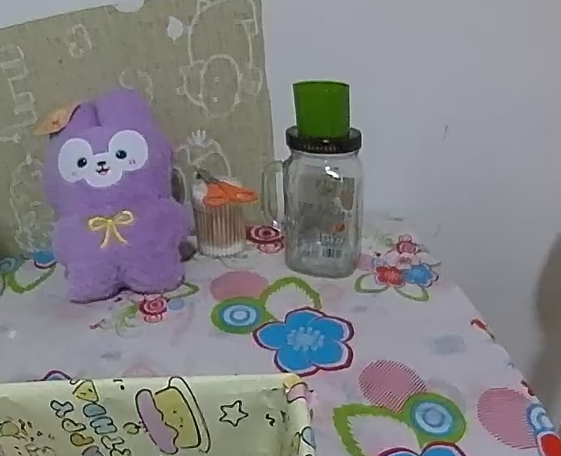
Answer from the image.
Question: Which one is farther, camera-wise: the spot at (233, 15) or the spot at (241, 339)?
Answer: spot at (233, 15)

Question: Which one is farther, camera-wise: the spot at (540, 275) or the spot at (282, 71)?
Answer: spot at (540, 275)

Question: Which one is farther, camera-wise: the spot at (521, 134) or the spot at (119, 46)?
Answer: spot at (521, 134)

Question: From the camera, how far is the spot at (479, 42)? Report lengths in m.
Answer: 0.593

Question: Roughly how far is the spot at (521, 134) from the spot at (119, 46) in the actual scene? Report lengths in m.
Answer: 0.526

